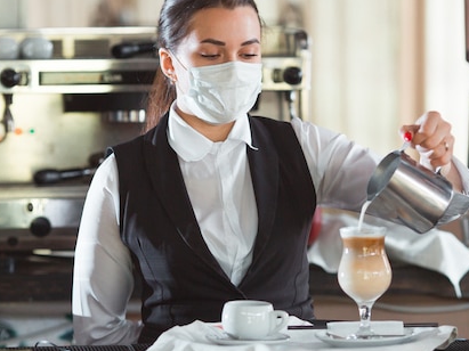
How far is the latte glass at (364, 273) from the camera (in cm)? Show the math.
Endpoints: (353, 226), (372, 335)
Real size ≈ 15.4 cm
Size in the image = √((372 − 353)² + (335 − 226)²) = 111 px
Focal length ≈ 1600 px
Distance from the camera = focal length × real size / size in the image = 1600 × 15.4 / 111 = 222.0 cm
